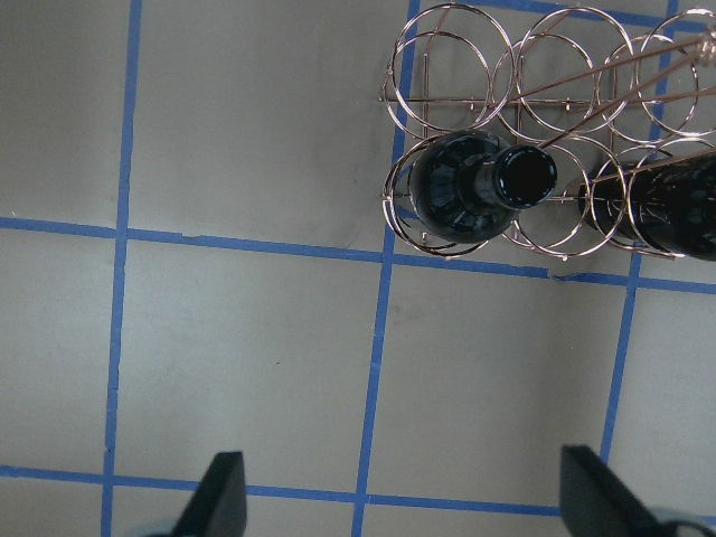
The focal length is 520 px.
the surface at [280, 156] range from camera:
0.469 m.
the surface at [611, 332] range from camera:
0.501 m.
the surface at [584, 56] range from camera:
0.464 m.
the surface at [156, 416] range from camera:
0.492 m.
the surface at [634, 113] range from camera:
0.479 m.
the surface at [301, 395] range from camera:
0.495 m.
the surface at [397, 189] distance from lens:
0.443 m.
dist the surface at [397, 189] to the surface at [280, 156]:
0.113 m.
